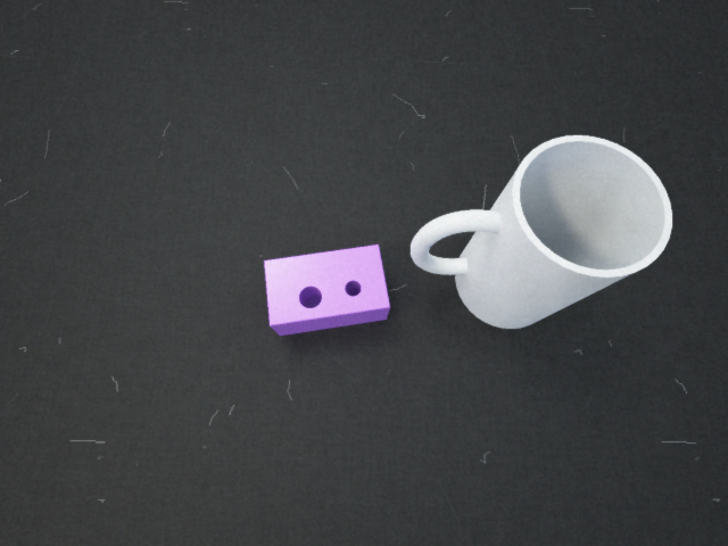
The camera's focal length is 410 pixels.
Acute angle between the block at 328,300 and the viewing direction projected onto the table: 78°
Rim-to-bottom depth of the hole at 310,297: 2.2 centimeters
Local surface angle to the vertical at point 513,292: 0°
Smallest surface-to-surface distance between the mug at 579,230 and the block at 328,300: 1.8 centimeters
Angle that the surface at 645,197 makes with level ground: 90°
